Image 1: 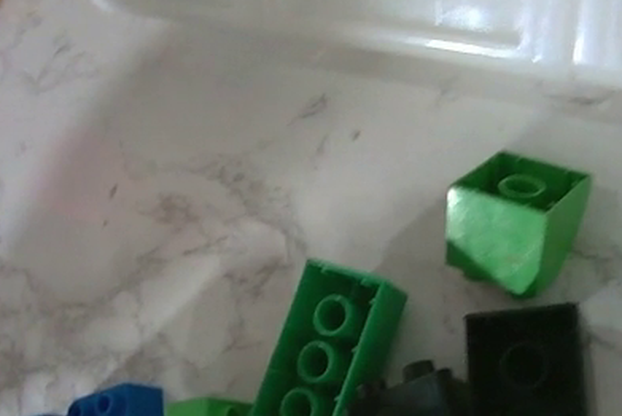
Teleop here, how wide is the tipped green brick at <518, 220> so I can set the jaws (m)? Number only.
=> 0.040
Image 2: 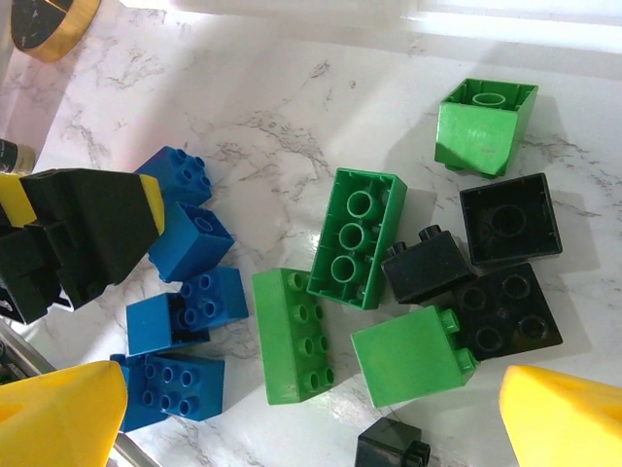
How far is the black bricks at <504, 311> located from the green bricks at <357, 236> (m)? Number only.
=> 0.072
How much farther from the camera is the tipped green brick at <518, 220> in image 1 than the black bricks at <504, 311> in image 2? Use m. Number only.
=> 0.028
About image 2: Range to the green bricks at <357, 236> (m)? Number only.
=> 0.188
